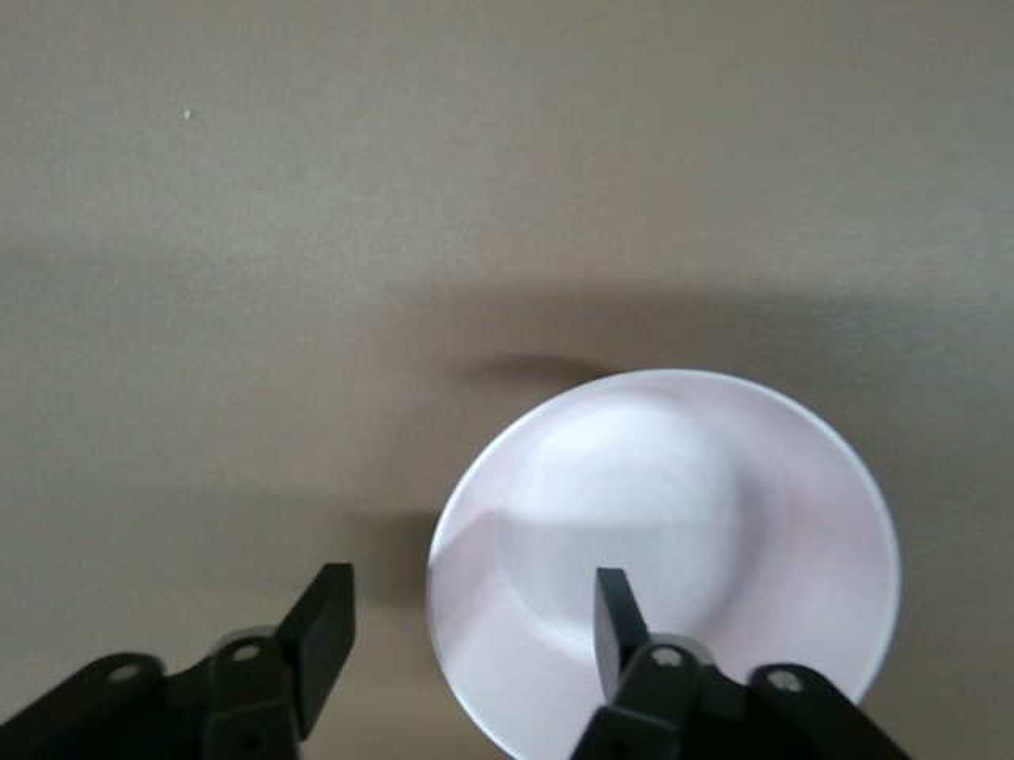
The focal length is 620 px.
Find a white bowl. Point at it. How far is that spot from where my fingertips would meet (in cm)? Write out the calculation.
Where the fingertips would meet: pixel (473, 618), depth ~ 16.4 cm
White bowl: pixel (694, 482), depth ~ 19.6 cm
Ahead = object depth - fingertip depth = 19.6 - 16.4 = 3.2 cm
Right of the fingertips ~ 6.9 cm
Down from the fingertips ~ -3.2 cm
Total distance = sqrt(ahead**2 + right**2 + down**2) = sqrt(3.2**2 + 6.9**2 + (-3.2)**2) = 8.3 cm
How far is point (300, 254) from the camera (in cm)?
18.6
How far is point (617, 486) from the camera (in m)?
0.197
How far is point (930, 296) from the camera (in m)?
0.187
